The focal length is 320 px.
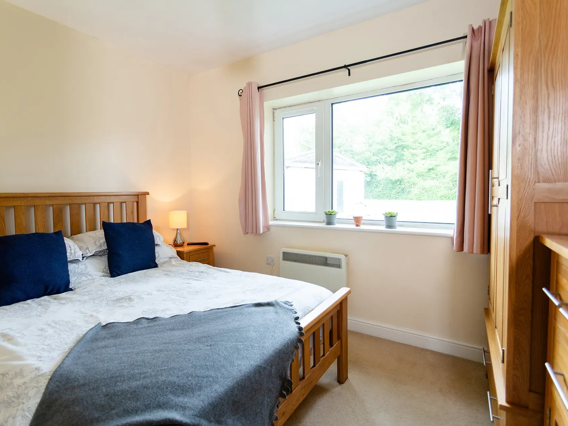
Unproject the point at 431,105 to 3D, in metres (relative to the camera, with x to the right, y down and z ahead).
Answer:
(1.18, -0.87, 2.62)

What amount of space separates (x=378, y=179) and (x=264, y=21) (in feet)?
5.34

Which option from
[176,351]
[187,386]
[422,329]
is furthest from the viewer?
[422,329]

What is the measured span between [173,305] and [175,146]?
2.29 metres

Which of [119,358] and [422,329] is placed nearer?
[119,358]

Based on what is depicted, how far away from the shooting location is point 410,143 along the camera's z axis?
8.92 ft

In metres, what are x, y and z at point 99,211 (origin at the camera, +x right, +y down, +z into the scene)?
(-1.63, -0.02, 2.75)

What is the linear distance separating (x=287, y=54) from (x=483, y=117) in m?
1.77

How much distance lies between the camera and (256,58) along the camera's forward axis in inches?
125

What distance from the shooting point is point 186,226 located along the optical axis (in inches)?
133

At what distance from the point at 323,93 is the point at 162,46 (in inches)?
61.8

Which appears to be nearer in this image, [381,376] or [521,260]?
[521,260]

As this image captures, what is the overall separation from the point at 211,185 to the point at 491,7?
2.83m

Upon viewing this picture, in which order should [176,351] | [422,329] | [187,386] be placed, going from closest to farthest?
[187,386] < [176,351] < [422,329]

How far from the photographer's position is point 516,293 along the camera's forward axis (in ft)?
3.53

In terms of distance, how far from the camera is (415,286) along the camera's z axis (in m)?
2.50

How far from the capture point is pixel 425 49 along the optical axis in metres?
2.35

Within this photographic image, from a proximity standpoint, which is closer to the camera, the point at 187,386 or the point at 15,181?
the point at 187,386

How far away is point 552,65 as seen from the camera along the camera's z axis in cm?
104

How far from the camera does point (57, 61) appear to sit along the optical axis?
251 cm

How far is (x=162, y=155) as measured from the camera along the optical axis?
3.40m

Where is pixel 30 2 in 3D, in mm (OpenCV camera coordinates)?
(-1833, -1519, 2233)

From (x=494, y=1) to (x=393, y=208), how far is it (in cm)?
157
